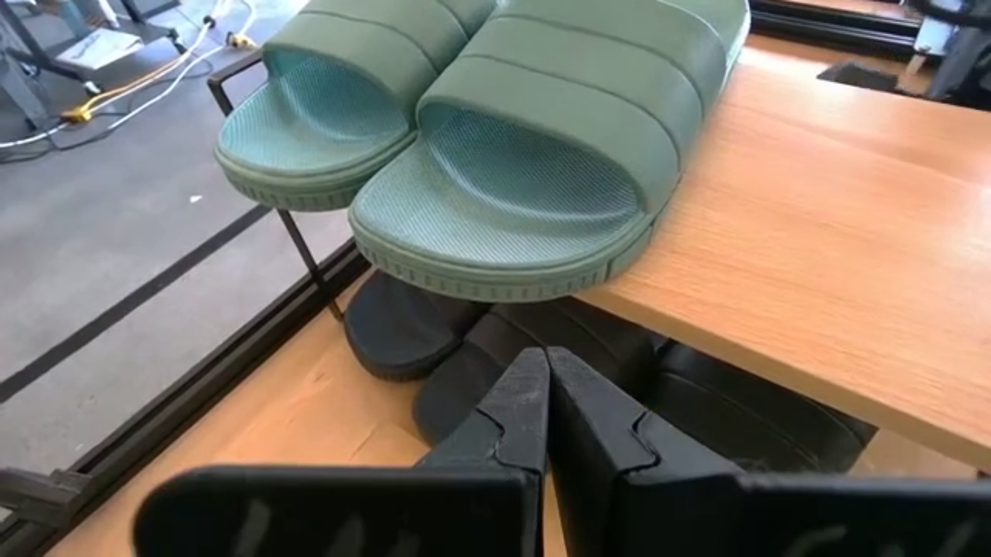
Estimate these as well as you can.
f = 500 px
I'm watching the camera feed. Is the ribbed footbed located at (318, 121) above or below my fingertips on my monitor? Above.
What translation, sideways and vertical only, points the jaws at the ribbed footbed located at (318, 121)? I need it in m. 0.088 m to the left and 0.048 m up.
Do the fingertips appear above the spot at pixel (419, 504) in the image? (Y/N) Y.
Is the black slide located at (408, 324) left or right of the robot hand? Left.
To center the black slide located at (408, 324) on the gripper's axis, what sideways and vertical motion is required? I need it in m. 0.071 m to the left and 0.083 m down.
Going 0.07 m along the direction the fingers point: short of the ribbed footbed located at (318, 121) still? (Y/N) Y.
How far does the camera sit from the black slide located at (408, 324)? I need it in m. ~0.330 m.
